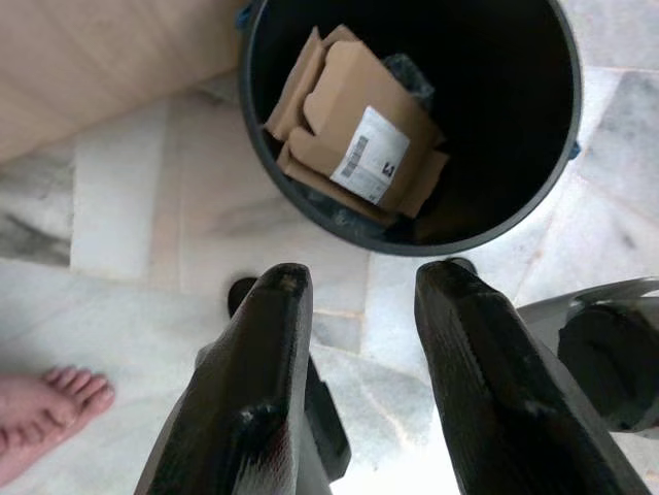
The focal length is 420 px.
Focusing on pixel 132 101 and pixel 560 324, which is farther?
pixel 132 101

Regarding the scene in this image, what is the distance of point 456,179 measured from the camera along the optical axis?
52.3 cm

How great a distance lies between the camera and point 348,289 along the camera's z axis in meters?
0.617

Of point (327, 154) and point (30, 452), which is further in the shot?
point (30, 452)

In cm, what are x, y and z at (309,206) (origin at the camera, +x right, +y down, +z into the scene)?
(-2.0, -3.2, 32.6)

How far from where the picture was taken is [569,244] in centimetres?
65.4

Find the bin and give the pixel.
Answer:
[407, 232]

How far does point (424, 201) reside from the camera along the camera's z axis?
1.897 ft

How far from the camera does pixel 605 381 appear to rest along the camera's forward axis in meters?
0.276

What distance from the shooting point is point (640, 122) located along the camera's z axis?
67.7cm

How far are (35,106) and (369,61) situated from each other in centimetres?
33.9

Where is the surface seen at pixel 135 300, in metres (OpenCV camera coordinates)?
(-0.285, 0.074, 0.594)

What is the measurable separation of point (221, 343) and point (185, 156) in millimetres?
595

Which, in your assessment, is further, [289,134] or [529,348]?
[289,134]

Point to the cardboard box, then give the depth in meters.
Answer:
(361, 144), 0.477 meters

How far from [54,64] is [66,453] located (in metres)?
0.505

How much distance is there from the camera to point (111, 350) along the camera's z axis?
58.7 centimetres

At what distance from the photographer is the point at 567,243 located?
65.4cm

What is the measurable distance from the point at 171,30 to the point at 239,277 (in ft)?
1.081
